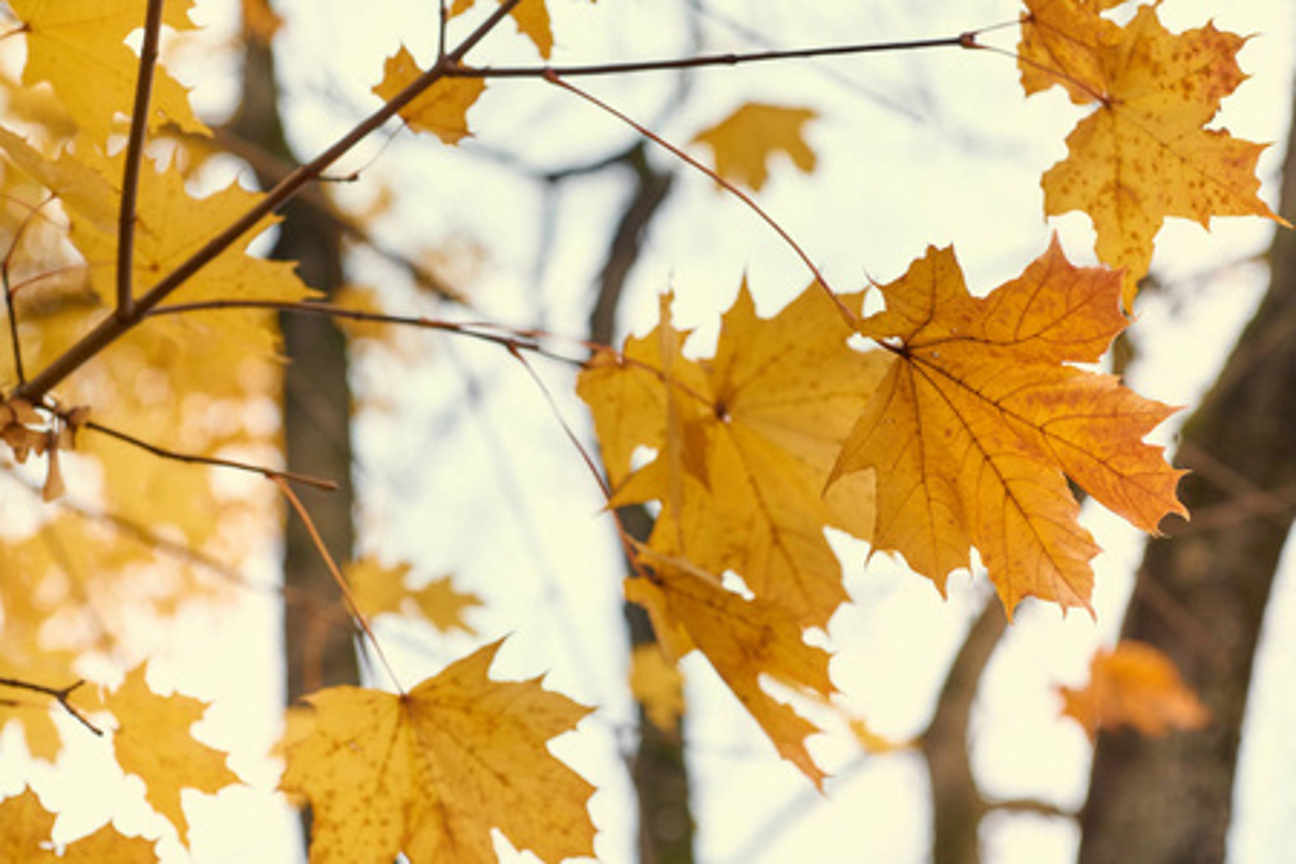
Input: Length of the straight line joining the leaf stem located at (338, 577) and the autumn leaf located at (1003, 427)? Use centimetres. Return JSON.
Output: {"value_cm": 23.1}
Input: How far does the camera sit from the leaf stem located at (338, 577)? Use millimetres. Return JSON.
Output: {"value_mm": 617}
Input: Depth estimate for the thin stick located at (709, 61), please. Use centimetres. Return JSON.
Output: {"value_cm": 54.6}
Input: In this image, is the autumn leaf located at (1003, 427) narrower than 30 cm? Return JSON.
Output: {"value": true}
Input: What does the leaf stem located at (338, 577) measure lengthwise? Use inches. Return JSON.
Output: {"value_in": 3.4}
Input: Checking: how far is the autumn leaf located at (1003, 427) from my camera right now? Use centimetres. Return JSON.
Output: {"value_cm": 57.5}
